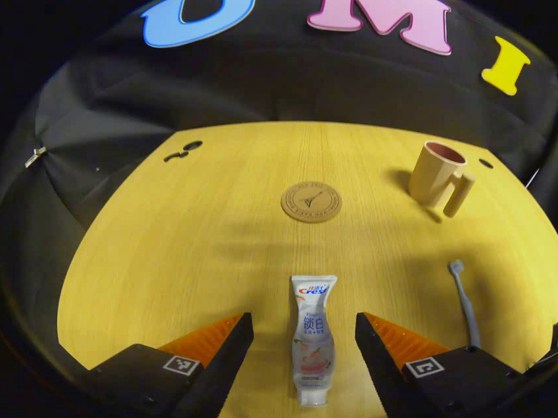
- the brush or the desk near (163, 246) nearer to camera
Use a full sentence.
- Of the brush and the desk, the lower depth value goes to the brush.
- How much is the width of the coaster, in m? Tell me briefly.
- The breadth of the coaster is about 0.090 m.
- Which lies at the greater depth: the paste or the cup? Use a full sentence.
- Ranking the paste and the cup by depth, the farther comes out as the cup.
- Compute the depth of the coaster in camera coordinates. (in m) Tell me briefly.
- Measured from the camera, the coaster is 0.316 m away.
